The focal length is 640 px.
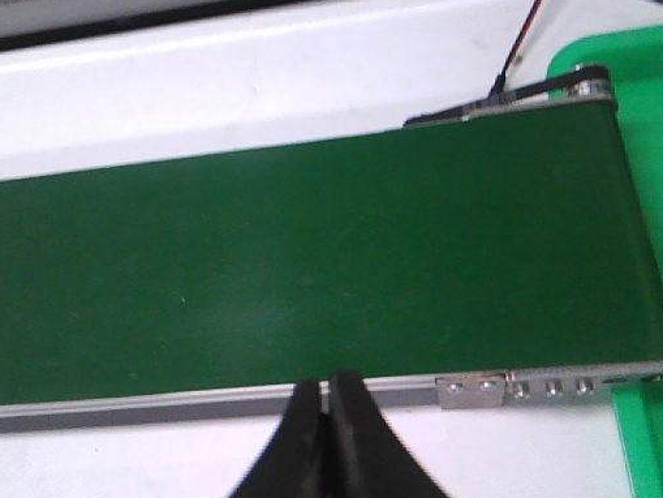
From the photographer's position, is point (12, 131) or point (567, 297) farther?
point (12, 131)

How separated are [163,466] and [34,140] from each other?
0.280 metres

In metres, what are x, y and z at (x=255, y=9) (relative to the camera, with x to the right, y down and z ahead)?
(-0.063, -0.198, 0.535)

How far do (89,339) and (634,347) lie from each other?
0.274 meters

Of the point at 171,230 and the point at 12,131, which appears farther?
the point at 12,131

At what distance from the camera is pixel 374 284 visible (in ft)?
1.094

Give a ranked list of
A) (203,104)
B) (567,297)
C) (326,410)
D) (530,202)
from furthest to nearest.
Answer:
(203,104) > (530,202) > (567,297) > (326,410)

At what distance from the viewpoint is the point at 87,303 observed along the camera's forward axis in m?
0.357

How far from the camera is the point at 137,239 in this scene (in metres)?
0.369

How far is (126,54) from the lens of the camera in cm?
52.7

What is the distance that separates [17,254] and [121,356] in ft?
0.324

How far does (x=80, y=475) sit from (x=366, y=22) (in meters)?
0.374

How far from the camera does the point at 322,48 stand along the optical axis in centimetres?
49.4

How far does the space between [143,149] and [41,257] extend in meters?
0.136

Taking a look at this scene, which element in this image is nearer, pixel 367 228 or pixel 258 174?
pixel 367 228

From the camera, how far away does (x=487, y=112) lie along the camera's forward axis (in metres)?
0.364

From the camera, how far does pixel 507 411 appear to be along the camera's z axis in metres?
0.359

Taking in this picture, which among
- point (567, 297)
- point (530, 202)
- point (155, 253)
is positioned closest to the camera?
point (567, 297)

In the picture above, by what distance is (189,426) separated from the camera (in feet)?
1.264

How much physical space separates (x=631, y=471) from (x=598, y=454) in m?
0.033

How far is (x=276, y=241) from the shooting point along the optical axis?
1.162 ft

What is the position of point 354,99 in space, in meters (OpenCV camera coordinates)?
(0.017, -0.108, 0.467)

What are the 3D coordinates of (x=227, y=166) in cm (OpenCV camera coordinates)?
(-6.2, -4.9, 38.0)
